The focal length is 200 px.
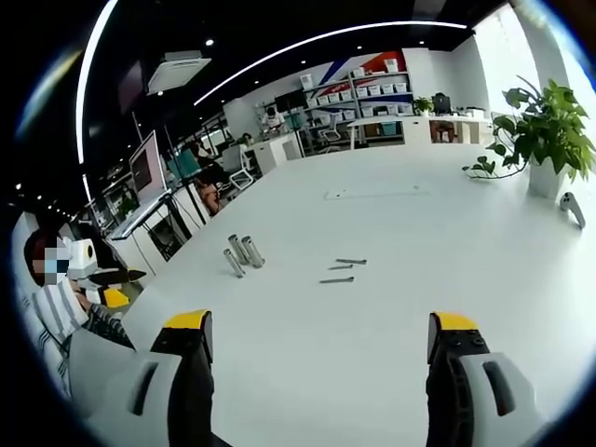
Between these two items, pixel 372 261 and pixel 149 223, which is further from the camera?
pixel 149 223

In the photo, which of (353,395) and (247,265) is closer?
(353,395)

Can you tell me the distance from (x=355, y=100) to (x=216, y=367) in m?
5.231

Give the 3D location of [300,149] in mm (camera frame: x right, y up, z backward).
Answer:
(-213, 1644, -3875)

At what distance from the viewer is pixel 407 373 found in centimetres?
14.8

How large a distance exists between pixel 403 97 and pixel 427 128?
2.382 m

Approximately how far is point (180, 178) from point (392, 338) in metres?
2.137

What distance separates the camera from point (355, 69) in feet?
11.640

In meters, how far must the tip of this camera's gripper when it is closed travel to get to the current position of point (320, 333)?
0.123

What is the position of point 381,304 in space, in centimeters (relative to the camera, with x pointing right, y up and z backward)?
(9.3, -10.0, -23.7)

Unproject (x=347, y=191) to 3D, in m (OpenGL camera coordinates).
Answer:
(0.108, 0.108, -0.560)

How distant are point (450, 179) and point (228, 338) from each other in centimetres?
65.6

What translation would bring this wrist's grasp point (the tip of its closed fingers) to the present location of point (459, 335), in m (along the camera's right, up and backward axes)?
(0.065, 0.012, 0.064)

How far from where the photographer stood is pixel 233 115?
4878mm

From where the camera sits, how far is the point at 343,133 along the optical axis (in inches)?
174.73

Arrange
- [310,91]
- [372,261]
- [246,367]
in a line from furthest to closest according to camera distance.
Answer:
[310,91], [372,261], [246,367]

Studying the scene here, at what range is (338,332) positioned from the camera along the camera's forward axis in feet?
0.723

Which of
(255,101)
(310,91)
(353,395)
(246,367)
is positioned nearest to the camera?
(353,395)

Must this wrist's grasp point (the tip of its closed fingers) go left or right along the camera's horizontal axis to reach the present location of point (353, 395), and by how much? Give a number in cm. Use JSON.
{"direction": "right", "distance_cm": 4.0}

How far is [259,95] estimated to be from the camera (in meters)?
4.627

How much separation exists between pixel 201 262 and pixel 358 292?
39.5cm

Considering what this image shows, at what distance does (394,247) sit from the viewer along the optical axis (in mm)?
319

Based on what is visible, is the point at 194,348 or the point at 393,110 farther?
the point at 393,110

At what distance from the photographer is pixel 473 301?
0.597 ft

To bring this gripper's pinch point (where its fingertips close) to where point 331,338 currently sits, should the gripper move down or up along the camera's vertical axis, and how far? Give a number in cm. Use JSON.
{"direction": "down", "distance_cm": 7.3}

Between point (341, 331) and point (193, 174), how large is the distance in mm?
1955

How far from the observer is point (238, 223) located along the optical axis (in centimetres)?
58.6
